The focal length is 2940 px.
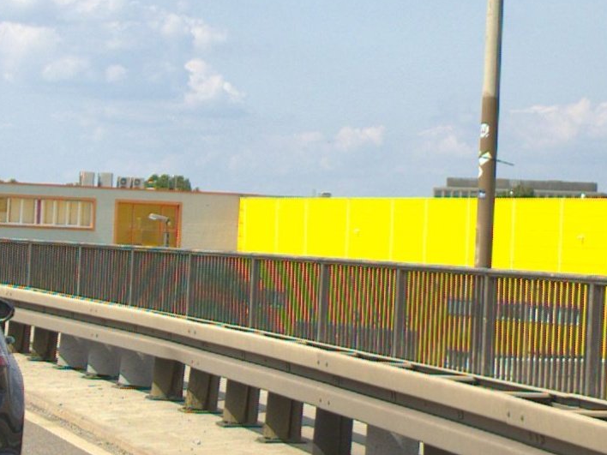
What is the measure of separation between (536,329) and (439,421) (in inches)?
377

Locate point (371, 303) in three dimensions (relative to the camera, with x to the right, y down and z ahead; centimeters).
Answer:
(62, 70, 2715)

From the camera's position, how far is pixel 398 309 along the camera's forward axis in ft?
86.0

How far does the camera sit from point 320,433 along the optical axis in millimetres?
17785

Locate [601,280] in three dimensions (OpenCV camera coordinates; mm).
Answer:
(2100, 371, 20979)

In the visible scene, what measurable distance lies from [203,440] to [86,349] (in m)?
7.52

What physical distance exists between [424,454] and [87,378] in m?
8.96

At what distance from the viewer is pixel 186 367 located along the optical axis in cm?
2166

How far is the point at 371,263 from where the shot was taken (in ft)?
89.0

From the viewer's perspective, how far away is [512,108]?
954 inches

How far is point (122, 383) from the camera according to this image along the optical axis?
23154 mm

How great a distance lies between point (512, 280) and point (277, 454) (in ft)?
21.1

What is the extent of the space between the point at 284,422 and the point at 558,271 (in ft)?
11.5

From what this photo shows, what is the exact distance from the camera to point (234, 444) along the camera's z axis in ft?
57.9

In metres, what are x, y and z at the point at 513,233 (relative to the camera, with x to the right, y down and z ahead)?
(1.71, 0.05, 24.20)

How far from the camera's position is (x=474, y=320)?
24.0 metres

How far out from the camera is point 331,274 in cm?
2845
